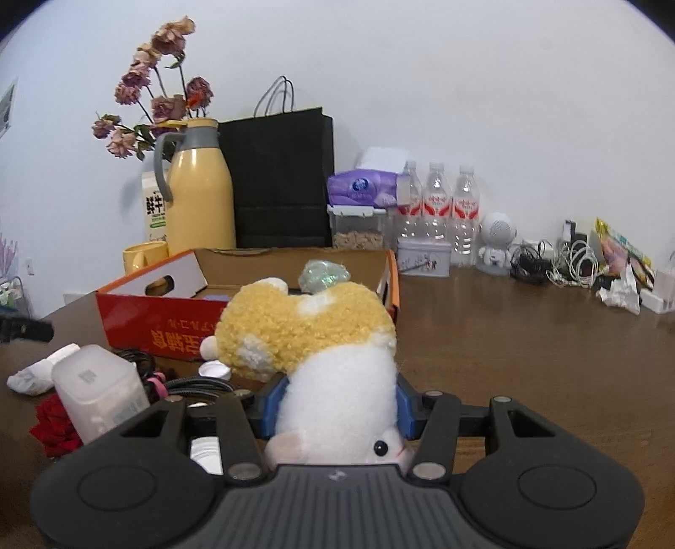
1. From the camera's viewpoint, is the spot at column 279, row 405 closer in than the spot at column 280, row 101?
Yes.
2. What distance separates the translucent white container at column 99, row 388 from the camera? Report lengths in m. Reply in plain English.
The translucent white container at column 99, row 388 is at a depth of 0.116 metres.
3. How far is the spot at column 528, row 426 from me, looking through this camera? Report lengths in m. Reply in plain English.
From the lens, the spot at column 528, row 426 is about 0.073 metres away.
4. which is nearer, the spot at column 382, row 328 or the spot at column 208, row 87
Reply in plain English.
From the camera's viewpoint, the closer of the spot at column 382, row 328 and the spot at column 208, row 87 is the spot at column 382, row 328.
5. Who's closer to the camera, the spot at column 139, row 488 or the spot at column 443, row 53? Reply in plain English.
Of the spot at column 139, row 488 and the spot at column 443, row 53, the one in front from the camera's view is the spot at column 139, row 488.
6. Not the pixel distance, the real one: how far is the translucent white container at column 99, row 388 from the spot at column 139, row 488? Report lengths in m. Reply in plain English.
Measured in 3D, the distance from the translucent white container at column 99, row 388 to the spot at column 139, row 488 is 0.106 metres.
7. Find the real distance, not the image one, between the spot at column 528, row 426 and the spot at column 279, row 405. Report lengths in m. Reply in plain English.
The estimated distance from the spot at column 279, row 405 to the spot at column 528, row 426 is 0.085 metres.
